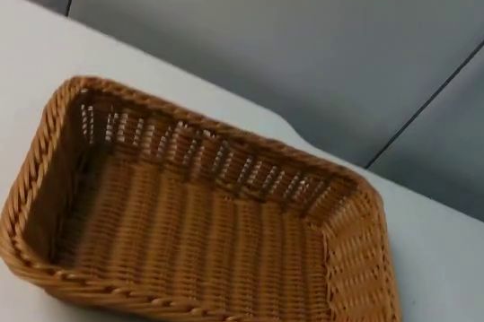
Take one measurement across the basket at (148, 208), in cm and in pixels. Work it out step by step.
Real size ≈ 30.4 cm
Edges: (22, 166), (398, 304)
Apparent size = √((398 − 22)² + (304 − 166)²) = 401 px
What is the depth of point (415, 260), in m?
0.61
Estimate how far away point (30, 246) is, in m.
0.35
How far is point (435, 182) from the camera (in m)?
0.76
